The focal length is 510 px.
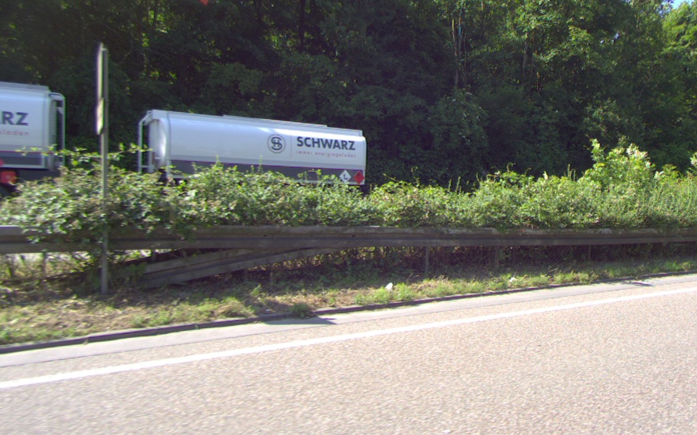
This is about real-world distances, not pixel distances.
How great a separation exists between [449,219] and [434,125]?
19.1 meters

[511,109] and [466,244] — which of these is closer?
[466,244]

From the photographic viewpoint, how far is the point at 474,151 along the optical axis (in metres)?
28.7

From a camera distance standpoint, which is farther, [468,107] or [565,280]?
[468,107]

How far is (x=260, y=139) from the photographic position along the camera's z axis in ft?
46.8

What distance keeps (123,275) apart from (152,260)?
0.41 metres

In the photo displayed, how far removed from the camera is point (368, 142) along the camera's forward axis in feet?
52.2

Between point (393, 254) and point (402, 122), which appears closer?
point (393, 254)

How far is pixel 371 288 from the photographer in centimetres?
701

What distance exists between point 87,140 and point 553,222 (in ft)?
34.6

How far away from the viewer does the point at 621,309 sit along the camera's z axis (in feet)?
20.9

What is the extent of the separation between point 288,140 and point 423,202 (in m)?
7.38

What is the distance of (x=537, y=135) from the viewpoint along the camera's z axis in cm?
3238

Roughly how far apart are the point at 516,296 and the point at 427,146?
821 inches

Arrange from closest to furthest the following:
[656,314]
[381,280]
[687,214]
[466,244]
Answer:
[656,314] < [381,280] < [466,244] < [687,214]

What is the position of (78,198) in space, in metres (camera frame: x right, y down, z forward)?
(-3.26, -0.23, 6.42)

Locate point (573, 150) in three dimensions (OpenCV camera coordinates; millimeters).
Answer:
(15181, -4357, 33332)

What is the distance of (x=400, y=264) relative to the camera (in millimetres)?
8210

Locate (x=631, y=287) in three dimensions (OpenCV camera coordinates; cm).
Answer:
(455, 108, 798)

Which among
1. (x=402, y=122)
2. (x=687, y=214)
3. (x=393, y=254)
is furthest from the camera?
(x=402, y=122)

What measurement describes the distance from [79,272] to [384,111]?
1941 centimetres

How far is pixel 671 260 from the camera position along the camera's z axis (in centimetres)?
999

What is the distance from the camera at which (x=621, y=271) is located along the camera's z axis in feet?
30.2
